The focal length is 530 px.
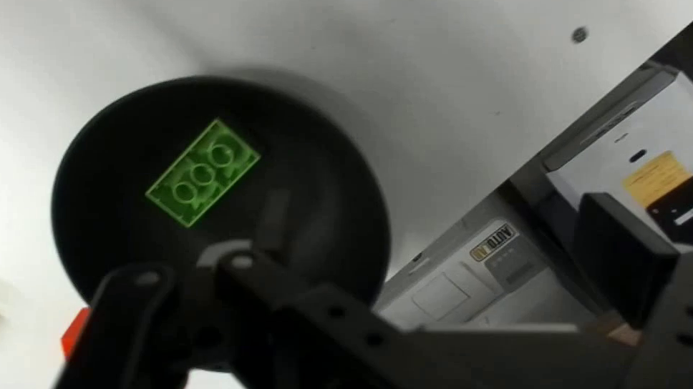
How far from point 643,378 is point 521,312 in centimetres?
99.8

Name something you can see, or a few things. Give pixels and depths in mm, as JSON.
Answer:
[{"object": "green block", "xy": [204, 173], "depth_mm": 291}]

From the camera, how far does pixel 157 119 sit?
0.273 m

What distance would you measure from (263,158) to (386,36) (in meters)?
0.097

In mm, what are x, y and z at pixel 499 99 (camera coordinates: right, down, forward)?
(86, -53, 296)

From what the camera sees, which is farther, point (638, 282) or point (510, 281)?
point (510, 281)

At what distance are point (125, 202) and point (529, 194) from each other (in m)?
0.962

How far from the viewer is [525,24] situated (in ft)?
0.909

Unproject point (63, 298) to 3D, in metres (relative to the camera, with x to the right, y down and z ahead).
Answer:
(-0.196, 0.072, 0.362)

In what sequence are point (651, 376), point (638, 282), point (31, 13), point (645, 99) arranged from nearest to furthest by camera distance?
1. point (651, 376)
2. point (638, 282)
3. point (31, 13)
4. point (645, 99)

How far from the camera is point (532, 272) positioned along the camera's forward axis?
3.406 feet

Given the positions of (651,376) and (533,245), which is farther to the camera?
(533,245)

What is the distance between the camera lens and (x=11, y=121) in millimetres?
304

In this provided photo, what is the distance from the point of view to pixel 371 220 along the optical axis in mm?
276

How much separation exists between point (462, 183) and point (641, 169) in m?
0.579

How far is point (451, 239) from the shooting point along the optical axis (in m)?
1.082

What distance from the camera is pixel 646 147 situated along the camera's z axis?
760 millimetres

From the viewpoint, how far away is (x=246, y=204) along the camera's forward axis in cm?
31.9
